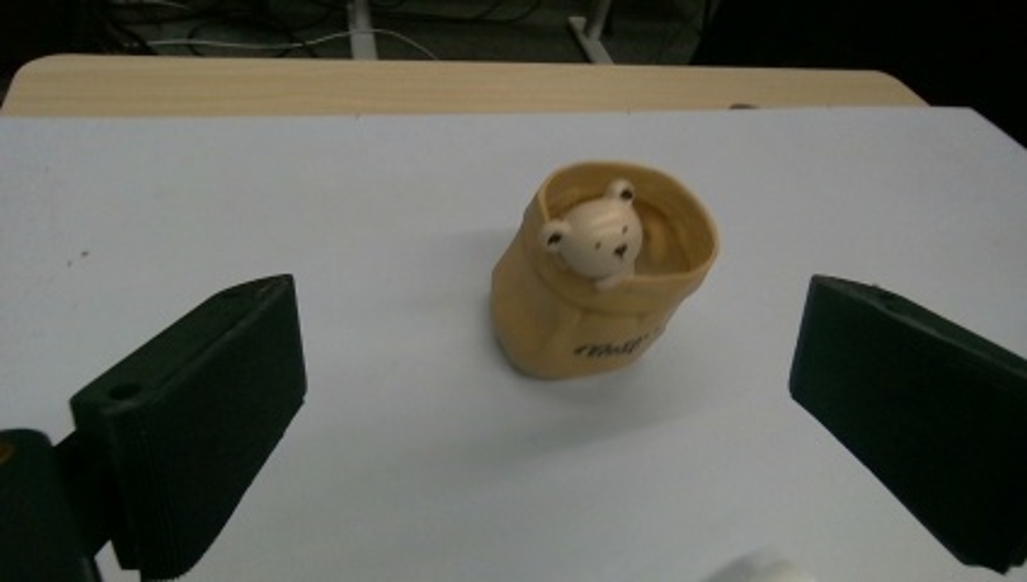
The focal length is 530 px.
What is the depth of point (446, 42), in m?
1.62
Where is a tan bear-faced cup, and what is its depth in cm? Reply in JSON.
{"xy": [594, 280], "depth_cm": 18.5}
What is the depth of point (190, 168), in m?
0.28
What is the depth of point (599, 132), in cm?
37.6
